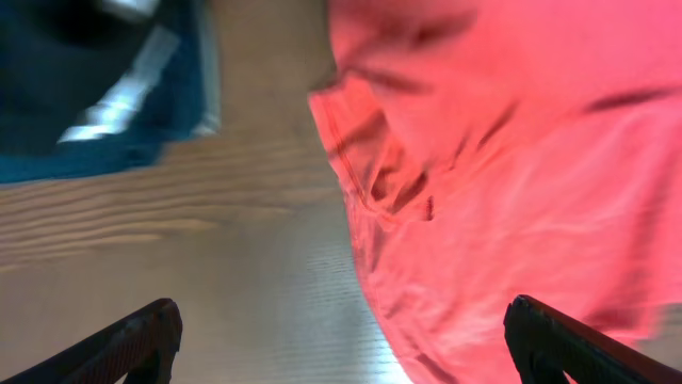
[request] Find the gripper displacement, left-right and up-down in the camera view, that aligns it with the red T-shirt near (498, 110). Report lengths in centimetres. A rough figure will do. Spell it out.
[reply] right by thirteen centimetres, up by zero centimetres
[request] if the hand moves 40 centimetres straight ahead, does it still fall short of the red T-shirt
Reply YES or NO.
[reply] NO
